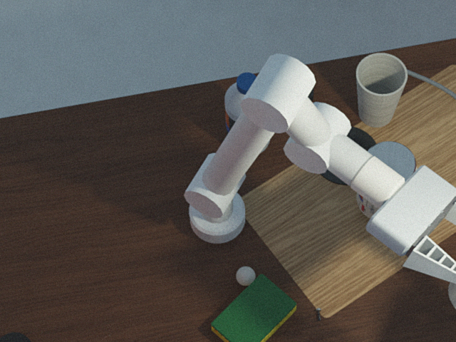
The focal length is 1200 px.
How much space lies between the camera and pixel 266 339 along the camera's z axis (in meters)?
1.689

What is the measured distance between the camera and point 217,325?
1679 millimetres

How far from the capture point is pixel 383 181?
1488mm

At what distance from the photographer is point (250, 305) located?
1693 mm

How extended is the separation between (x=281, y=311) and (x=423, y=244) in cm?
29.9

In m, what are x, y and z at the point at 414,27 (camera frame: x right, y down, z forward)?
(0.453, -0.349, 2.924)

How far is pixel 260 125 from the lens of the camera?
1399mm

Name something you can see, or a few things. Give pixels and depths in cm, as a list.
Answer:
- sponge (254, 313): 168.7 cm
- cup (379, 81): 183.7 cm

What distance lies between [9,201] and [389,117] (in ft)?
1.930

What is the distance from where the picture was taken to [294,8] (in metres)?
2.961

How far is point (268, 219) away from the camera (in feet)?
5.848

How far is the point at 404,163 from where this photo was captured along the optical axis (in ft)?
5.546

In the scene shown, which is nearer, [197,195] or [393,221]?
[393,221]

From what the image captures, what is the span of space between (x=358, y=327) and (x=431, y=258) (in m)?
0.267

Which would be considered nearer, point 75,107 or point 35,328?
point 35,328

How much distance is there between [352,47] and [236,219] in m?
1.247

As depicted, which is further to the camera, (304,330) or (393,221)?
(304,330)

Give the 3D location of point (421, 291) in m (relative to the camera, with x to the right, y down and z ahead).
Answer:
(0.277, 0.173, 1.722)
